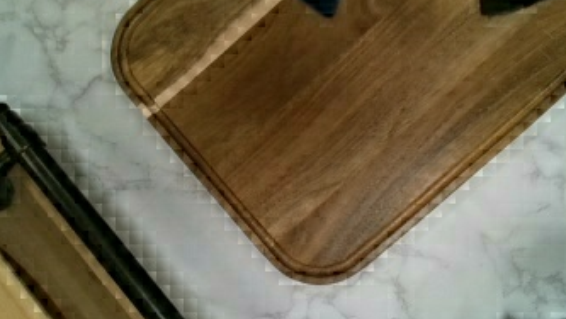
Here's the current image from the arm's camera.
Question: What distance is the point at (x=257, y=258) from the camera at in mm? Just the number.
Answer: 467

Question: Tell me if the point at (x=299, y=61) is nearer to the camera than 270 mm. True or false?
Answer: false

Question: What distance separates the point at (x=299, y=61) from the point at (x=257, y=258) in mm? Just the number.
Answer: 177

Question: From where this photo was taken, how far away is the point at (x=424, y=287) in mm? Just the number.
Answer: 447

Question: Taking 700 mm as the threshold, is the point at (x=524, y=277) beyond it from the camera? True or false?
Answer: false

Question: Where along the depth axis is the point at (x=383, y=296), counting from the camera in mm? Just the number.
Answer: 451

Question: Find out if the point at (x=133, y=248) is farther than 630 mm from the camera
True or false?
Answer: false

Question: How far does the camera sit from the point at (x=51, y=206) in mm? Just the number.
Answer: 457

